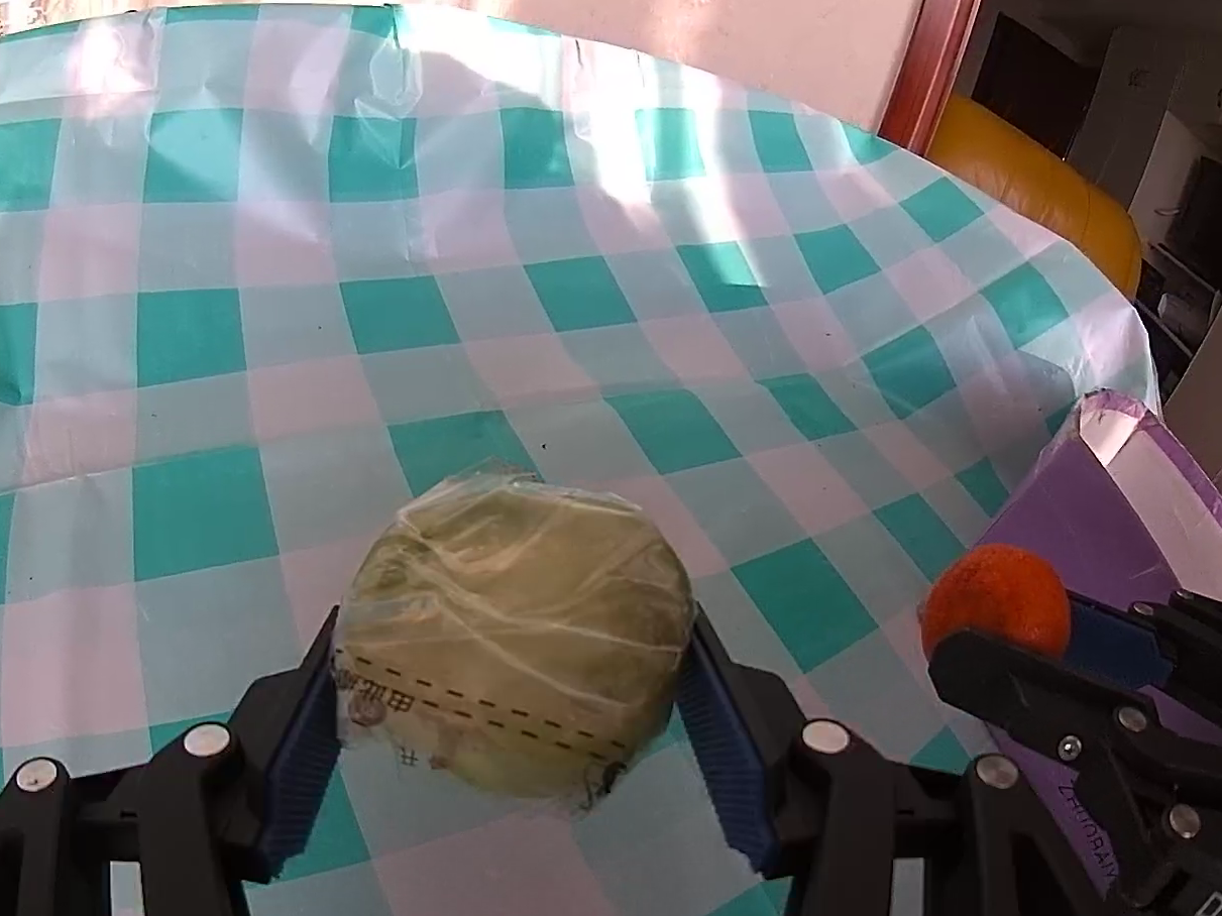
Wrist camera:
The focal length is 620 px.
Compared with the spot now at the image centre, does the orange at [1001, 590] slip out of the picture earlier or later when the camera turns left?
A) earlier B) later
A)
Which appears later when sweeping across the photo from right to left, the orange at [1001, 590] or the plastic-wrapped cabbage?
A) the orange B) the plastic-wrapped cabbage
B)
